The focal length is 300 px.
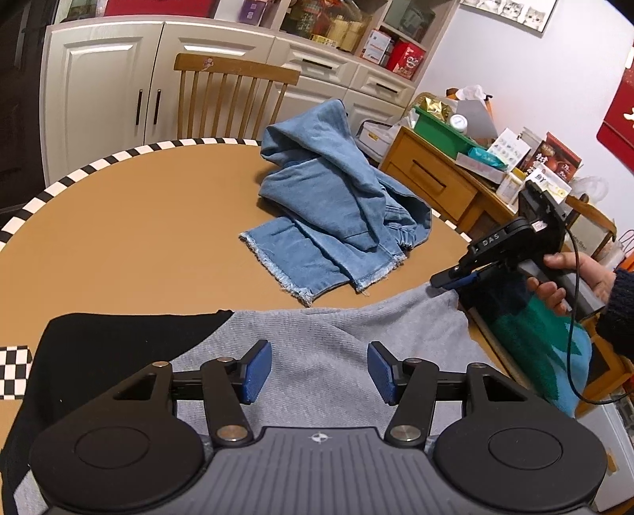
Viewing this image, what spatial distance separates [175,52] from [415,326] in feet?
3.699

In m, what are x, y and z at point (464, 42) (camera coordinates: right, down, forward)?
(0.733, -1.201, 1.048)

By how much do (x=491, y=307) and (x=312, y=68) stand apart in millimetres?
1175

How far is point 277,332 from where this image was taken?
0.816 feet

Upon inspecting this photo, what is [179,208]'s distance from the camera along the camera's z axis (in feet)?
1.104

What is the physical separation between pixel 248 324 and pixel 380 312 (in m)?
0.134

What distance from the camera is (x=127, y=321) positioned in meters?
0.197

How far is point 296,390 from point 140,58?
1.138m

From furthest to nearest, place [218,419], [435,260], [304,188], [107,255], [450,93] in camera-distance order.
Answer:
[450,93] → [435,260] → [304,188] → [107,255] → [218,419]

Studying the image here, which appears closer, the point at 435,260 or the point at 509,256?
the point at 509,256

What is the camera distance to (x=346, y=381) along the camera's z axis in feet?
0.797

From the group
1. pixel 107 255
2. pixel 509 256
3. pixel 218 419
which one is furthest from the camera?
pixel 509 256

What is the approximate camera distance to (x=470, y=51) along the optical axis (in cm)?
104.1

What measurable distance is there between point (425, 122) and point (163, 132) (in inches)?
39.70

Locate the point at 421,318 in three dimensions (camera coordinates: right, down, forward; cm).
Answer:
(11.3, 5.2, 33.0)

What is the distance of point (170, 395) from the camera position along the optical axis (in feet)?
0.247

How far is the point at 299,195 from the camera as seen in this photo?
0.369 metres

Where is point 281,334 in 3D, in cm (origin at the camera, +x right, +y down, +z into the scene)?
(-3.6, 5.2, 24.9)

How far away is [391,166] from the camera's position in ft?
3.721

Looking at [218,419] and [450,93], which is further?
[450,93]

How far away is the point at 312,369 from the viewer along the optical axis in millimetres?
240

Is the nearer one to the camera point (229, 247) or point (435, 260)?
point (229, 247)

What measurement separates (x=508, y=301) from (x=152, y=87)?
1.215m
